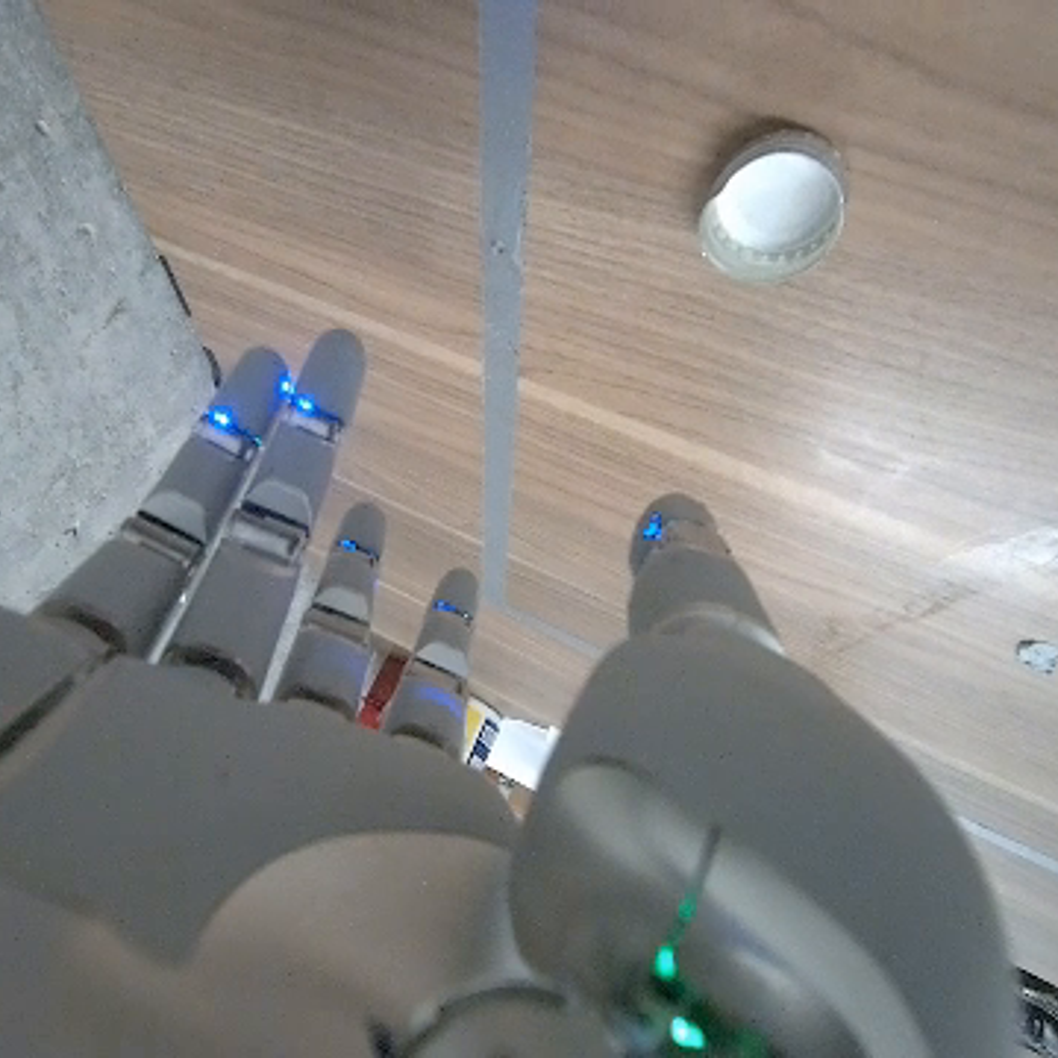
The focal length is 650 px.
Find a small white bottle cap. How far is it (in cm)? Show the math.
Location: (780, 195)
Endpoints: (722, 179), (835, 236)
Size in pixels = √((835 − 722)² + (236 − 179)²) = 127 px
True size ≈ 3.6 cm
Distance = focal length × true size ÷ size in pixels = 650 × 3.6 ÷ 127 = 18.4 cm
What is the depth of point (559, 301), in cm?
26.7
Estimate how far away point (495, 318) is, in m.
0.292
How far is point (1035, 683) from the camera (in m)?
0.307
